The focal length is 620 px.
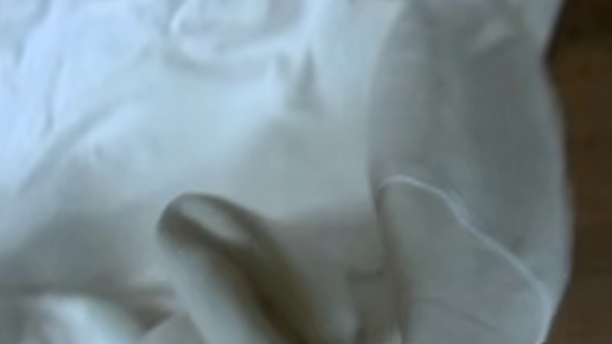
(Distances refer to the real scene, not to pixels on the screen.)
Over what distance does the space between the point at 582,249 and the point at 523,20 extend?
129 mm

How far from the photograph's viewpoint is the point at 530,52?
1.063 ft

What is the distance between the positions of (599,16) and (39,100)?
35.7cm

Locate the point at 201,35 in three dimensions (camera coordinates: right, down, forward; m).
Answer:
(-0.061, -0.081, 0.381)

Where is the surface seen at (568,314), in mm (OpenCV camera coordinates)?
(148, 80, 332)

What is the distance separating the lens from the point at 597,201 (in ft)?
1.06

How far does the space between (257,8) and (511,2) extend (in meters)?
0.14

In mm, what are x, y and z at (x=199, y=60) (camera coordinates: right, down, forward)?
(-62, -67, 382)

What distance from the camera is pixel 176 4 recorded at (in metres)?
0.39

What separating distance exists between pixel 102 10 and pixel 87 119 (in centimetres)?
7.0

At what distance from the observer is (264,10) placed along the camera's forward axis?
0.36 m

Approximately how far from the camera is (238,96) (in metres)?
0.37

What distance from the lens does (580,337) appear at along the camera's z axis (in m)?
0.33

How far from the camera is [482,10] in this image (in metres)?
0.32

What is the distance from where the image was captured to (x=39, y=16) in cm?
43.4

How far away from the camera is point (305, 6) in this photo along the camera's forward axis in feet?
1.16
